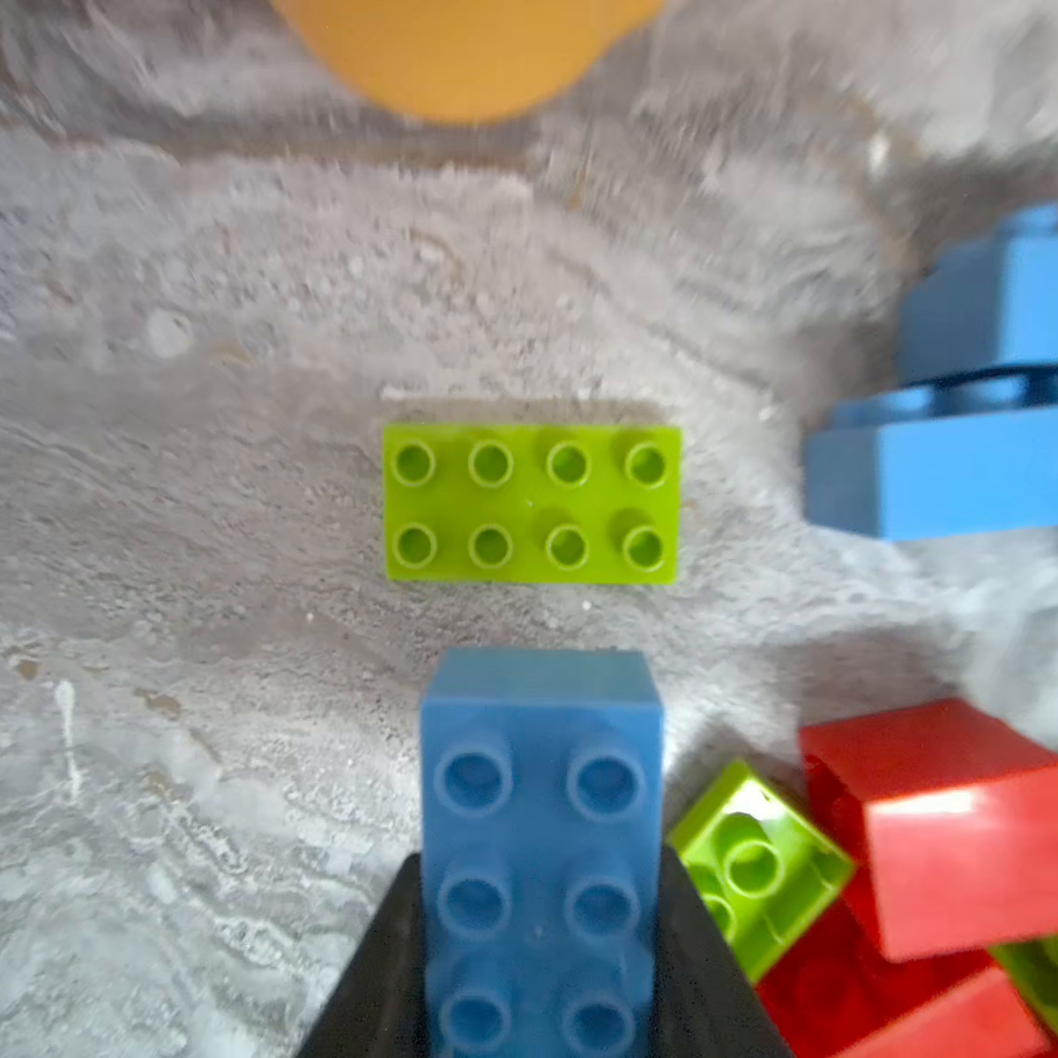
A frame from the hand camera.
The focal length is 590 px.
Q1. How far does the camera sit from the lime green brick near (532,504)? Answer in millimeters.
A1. 126 mm

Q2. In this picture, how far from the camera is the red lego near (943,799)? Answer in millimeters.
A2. 111 mm

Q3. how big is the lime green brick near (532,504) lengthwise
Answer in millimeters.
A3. 62 mm

